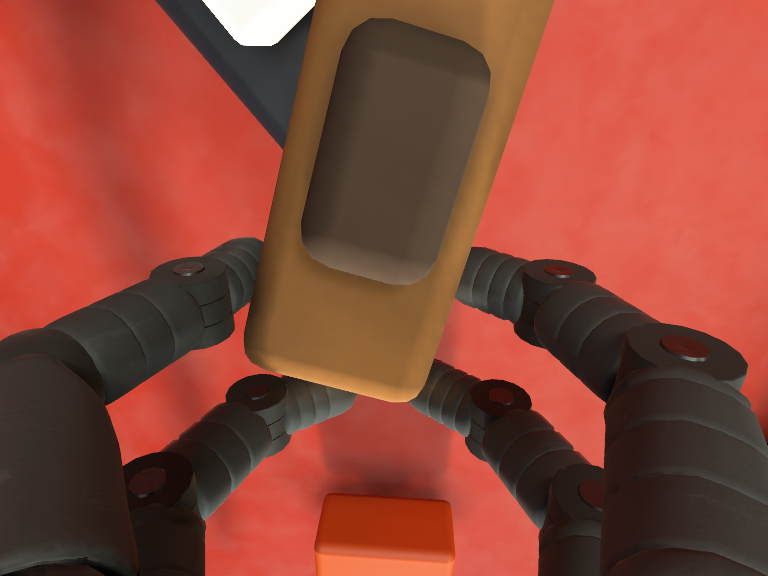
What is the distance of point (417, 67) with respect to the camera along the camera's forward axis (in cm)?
8.3

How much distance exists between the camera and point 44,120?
31.3 centimetres

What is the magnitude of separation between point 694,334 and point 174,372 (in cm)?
40.9

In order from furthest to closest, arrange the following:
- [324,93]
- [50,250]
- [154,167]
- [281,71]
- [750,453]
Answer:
1. [50,250]
2. [154,167]
3. [281,71]
4. [324,93]
5. [750,453]

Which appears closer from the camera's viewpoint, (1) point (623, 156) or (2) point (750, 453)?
(2) point (750, 453)

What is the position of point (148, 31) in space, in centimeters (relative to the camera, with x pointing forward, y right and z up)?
(28.4, -14.4, 15.7)

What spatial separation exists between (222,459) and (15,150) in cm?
33.8

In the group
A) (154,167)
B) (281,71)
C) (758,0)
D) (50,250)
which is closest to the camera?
(281,71)

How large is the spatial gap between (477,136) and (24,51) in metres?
0.34

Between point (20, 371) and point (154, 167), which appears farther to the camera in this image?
point (154, 167)

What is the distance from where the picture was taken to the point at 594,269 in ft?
1.11

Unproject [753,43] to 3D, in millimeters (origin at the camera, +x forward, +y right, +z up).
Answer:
(269, 214, 141)

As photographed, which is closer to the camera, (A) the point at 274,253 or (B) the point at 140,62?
(A) the point at 274,253

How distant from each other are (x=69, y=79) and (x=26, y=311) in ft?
0.66

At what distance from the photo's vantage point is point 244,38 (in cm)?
14.5

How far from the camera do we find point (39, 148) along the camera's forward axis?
32.2 cm

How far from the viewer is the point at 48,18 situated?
11.19 inches

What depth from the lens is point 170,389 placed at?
0.42 meters

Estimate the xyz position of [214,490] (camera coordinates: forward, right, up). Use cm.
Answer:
(10.2, -3.7, -4.4)

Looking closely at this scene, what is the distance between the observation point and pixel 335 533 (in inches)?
15.67

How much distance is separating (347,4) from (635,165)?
272 millimetres

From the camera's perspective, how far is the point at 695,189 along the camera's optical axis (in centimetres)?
30.9

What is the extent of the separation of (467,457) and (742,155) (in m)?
0.32
